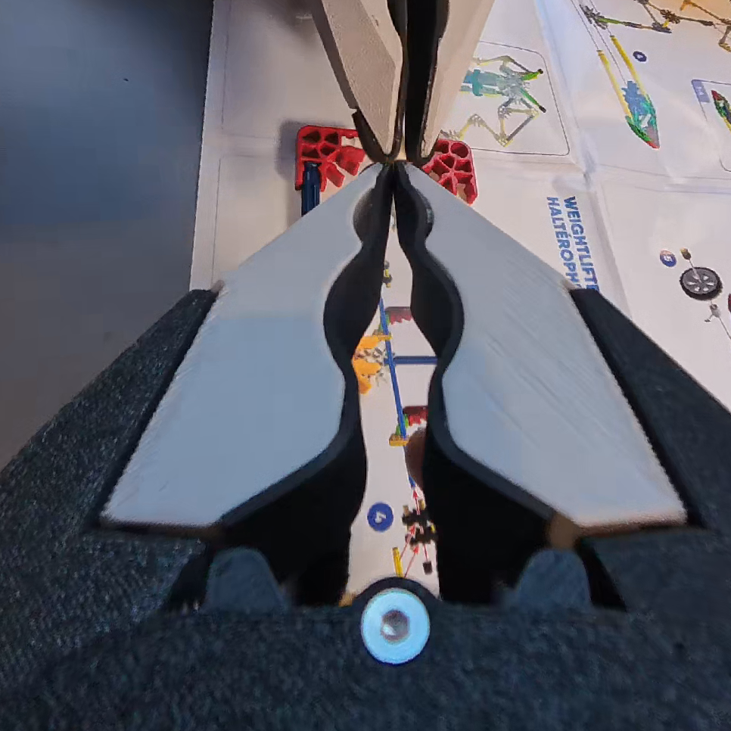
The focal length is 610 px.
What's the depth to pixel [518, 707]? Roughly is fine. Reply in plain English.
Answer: The estimated depth of pixel [518, 707] from the camera is 5 cm.
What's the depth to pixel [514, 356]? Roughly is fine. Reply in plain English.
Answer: The estimated depth of pixel [514, 356] from the camera is 8 cm.
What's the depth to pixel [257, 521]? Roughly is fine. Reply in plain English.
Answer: The estimated depth of pixel [257, 521] from the camera is 7 cm.
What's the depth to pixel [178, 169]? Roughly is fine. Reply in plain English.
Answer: The estimated depth of pixel [178, 169] from the camera is 19 cm.
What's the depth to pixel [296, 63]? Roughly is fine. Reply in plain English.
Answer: The estimated depth of pixel [296, 63] from the camera is 21 cm.
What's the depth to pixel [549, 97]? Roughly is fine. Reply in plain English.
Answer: The estimated depth of pixel [549, 97] from the camera is 23 cm.
